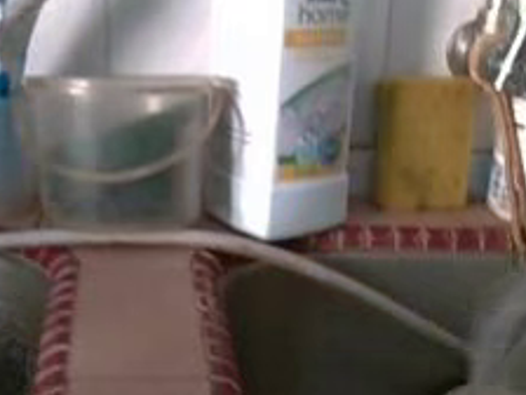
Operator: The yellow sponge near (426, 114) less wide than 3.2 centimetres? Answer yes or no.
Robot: no
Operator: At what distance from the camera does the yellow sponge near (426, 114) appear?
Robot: I'd estimate 64 centimetres.
